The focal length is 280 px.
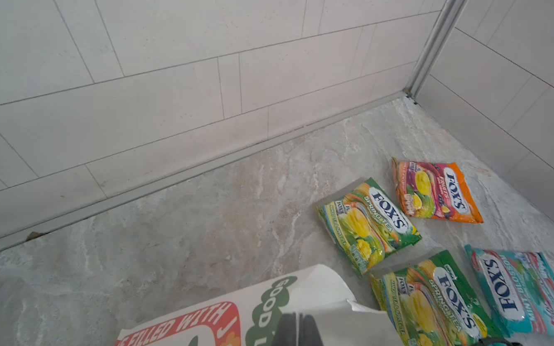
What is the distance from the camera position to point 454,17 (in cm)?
62.6

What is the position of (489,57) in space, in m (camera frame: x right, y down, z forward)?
(0.484, -0.244, 0.598)

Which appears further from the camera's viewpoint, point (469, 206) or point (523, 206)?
point (523, 206)

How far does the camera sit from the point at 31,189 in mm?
445

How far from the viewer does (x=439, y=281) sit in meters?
0.434

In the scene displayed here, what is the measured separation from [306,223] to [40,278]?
40.4 centimetres

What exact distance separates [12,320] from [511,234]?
2.679ft

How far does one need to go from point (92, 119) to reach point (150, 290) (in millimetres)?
247

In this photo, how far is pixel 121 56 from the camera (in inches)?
14.91

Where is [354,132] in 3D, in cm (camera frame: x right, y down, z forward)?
(18.3, -8.8, 64.5)

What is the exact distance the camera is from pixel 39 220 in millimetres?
486

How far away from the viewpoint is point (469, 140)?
0.698 m

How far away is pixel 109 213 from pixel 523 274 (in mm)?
697

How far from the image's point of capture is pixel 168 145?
51.6 centimetres

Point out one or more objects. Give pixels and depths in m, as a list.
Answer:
- green-yellow packet (368, 226): 0.463 m
- teal packet (523, 295): 0.411 m

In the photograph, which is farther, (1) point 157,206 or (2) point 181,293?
(1) point 157,206

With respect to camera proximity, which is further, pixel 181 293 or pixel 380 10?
pixel 380 10

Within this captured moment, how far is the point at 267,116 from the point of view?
23.42 inches
